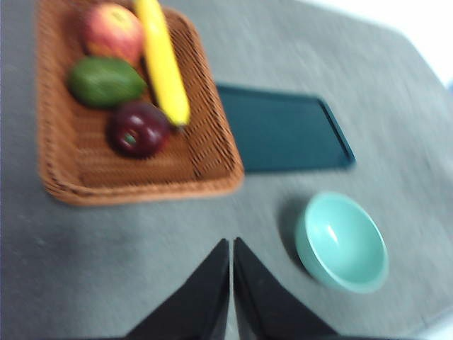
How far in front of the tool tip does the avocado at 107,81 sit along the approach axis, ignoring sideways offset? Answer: About 0.251 m.
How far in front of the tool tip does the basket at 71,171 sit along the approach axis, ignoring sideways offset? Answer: About 0.186 m.
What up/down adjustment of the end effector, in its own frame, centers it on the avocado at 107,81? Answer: Up by 0.040 m.
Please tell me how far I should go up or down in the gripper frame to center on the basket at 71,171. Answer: Down by 0.038 m.
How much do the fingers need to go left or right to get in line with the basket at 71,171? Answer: Left by 0.155 m.
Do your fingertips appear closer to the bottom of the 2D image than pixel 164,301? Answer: No.
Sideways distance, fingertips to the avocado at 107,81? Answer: Left by 0.134 m.
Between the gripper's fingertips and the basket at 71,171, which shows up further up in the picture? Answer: The basket at 71,171.
